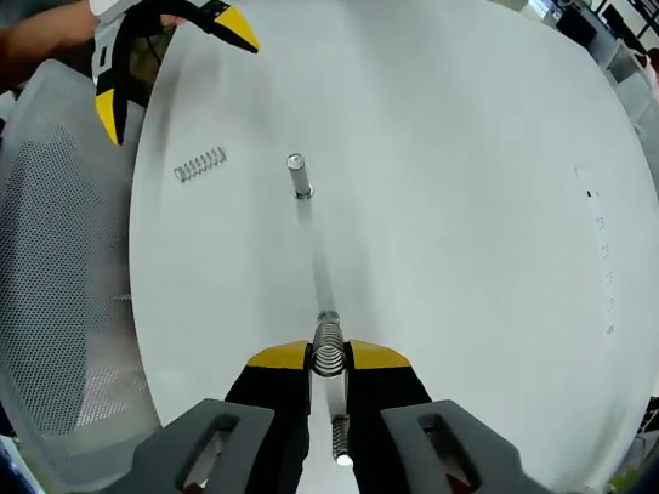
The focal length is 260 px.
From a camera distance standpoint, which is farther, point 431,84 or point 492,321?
point 431,84

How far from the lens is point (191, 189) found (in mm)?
215

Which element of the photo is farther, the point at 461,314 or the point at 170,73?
the point at 170,73

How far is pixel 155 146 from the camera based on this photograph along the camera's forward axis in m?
0.224

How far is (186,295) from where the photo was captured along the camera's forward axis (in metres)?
0.200

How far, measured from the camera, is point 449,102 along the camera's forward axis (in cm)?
23.6

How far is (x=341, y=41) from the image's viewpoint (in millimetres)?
249

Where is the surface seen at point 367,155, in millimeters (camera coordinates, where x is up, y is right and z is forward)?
(82, 35, 222)

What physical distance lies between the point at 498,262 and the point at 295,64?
0.304 metres

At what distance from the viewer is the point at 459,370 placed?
7.52 inches

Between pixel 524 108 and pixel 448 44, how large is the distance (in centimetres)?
14.4

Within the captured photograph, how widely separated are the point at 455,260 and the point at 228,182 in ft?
0.706

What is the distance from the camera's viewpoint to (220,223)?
0.690 ft

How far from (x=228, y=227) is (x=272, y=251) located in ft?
0.149

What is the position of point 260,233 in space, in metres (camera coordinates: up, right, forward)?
(0.011, -0.058, 0.209)

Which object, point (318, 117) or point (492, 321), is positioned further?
point (318, 117)

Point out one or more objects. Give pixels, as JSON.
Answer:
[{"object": "small coiled steel spring", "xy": [330, 351]}]

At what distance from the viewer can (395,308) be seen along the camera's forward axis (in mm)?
200
